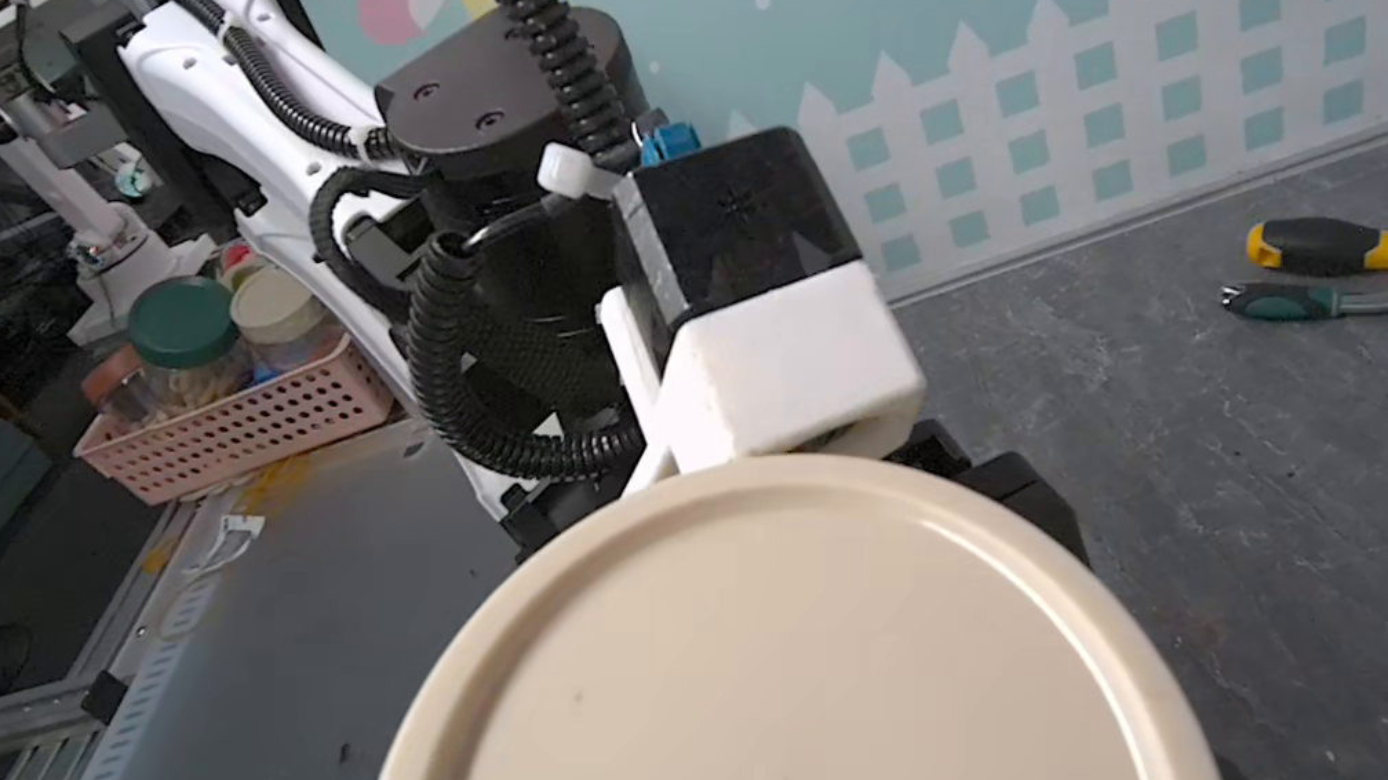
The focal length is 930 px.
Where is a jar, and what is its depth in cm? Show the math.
Pixel: (179, 319)
Edge pixels: (168, 282), (208, 403)
Size in the image = √((208 - 168)² + (403 - 282)²) = 127 px
Physical size ≈ 10.7 cm
Depth = focal length · physical size / size in the image = 930 · 10.7 / 127 = 78.4 cm
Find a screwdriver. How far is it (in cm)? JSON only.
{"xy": [1292, 244], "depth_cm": 58.5}
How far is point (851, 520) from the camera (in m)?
0.114
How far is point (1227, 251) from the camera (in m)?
0.638
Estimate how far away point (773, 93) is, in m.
0.709
